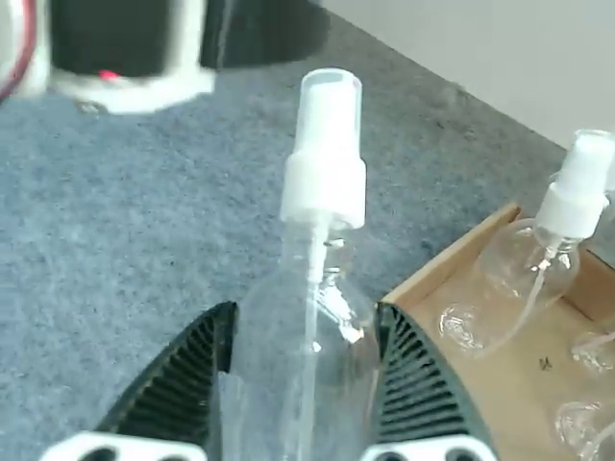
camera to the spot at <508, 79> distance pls Around 0.425 m
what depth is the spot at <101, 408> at Around 0.216 m
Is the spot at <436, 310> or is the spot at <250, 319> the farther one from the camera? The spot at <436, 310>
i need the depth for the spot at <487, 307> Around 0.286 m
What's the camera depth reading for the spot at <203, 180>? Around 0.323 m
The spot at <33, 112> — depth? Around 0.343 m
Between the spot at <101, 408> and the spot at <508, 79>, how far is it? Around 0.432 m
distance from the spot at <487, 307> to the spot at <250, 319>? Around 0.221 m
